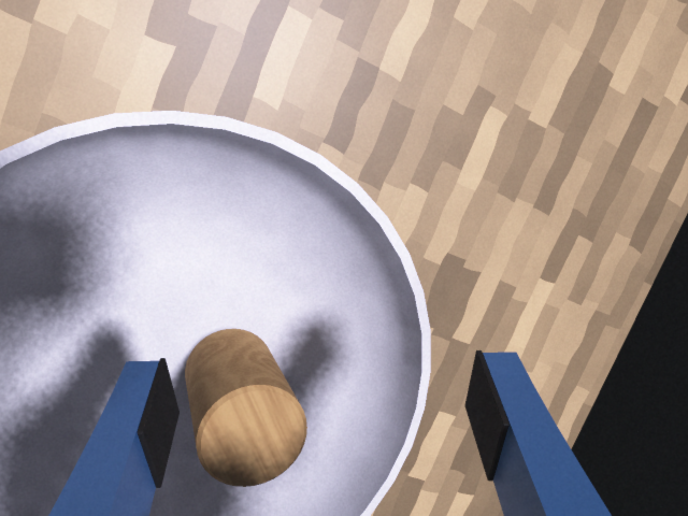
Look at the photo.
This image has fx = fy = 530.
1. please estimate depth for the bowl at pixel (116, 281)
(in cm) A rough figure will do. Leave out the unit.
16
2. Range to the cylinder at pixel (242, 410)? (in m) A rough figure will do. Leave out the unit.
0.14
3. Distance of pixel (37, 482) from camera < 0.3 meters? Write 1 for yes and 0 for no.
1
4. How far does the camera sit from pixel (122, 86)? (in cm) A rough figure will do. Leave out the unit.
15
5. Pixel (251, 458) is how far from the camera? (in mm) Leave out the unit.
142
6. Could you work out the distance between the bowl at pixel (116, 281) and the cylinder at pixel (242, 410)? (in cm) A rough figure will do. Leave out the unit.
6
